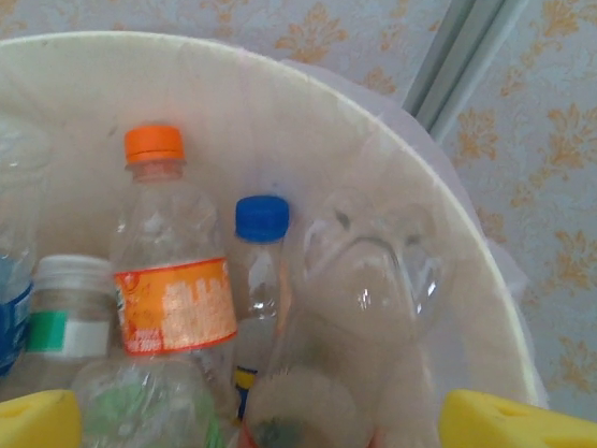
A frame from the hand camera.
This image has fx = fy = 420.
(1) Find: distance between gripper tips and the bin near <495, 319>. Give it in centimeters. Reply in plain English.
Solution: Estimated at 8.6 cm.
